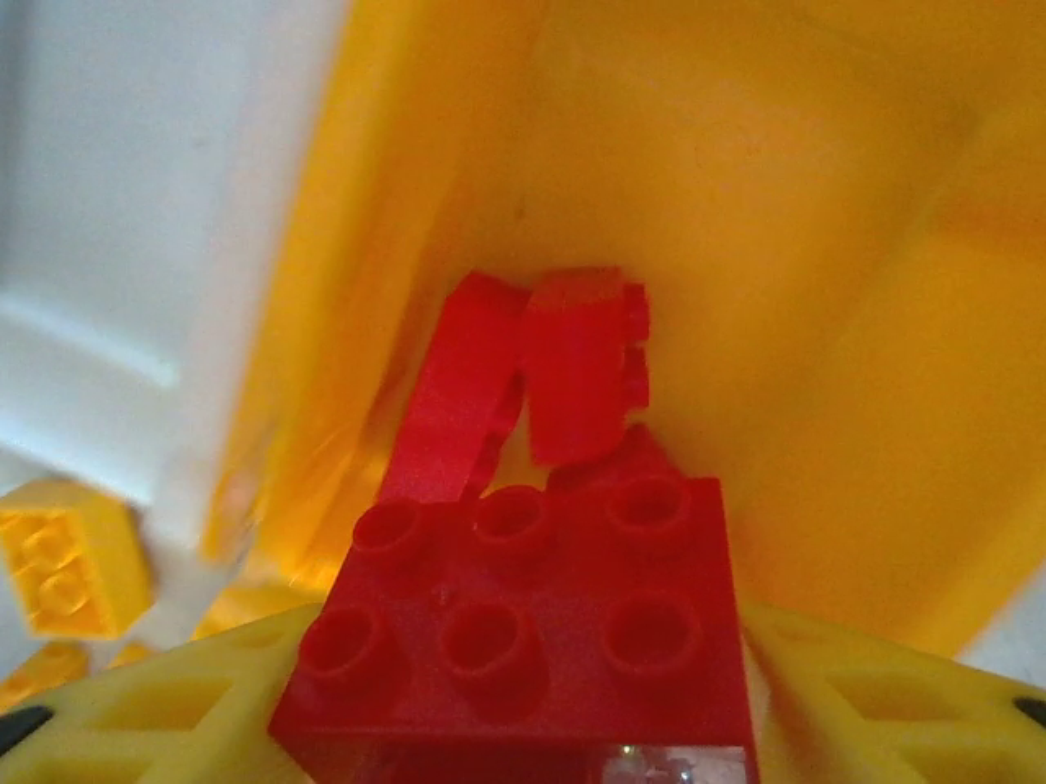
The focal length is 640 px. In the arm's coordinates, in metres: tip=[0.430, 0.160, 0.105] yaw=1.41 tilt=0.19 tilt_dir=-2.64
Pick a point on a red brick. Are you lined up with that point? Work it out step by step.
Red brick: at (523, 629)
Spot straight below the gripper: (551, 479)
Error right in the image ≈ 0.003 m
Error up in the image ≈ 0.019 m (as if seen from straight overhead; perspective puts the point's pixel below the landing spot)
Image right, in the arm's axes = (cos(yaw), sin(yaw)) = (cos(1.41), sin(1.41)) = (0.160, 0.987)
Image up, in the arm's axes = (-sin(yaw), cos(yaw)) = (-0.987, 0.160)
Move = error right × image right + error up × image up = 0.003 × (0.160, 0.987) + 0.019 × (-0.987, 0.160) = (-0.018, 0.006) m
New position = tip + move = (0.430, 0.160) + (-0.018, 0.006) = (0.412, 0.166) m
Length of the move = √((-0.018)² + 0.006²) = 0.019 m
Lined up (within 0.02 m)? 0.019 < 0.02, so yes
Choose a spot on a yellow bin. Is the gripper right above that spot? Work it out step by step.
Yellow bin: at (818, 327)
Spot straight below the gripper: (551, 479)
Error right in the image ≈ 0.063 m
Error up in the image ≈ 0.028 m
Image right, in the arm's axes = (cos(yaw), sin(yaw)) = (cos(1.41), sin(1.41)) = (0.160, 0.987)
Image up, in the arm's axes = (-sin(yaw), cos(yaw)) = (-0.987, 0.160)
Move = error right × image right + error up × image up = 0.063 × (0.160, 0.987) + 0.028 × (-0.987, 0.160) = (-0.018, 0.067) m
New position = tip + move = (0.430, 0.160) + (-0.018, 0.067) = (0.412, 0.227) m
Length of the move = √((-0.018)² + 0.067²) = 0.069 m
Lined up (within 0.02 m)? 0.069 ≥ 0.02, so no
